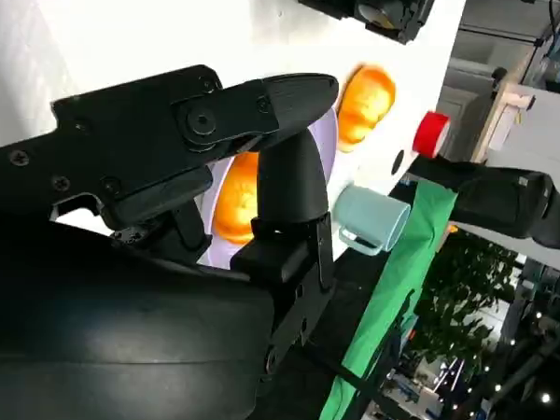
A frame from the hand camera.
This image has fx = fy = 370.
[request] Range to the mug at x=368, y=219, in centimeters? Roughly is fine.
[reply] 54 cm.
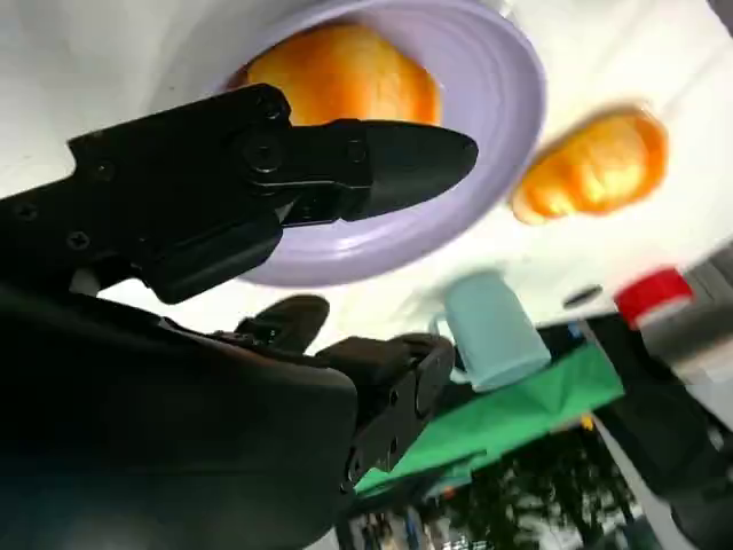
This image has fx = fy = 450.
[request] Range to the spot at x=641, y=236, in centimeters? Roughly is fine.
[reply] 49 cm.
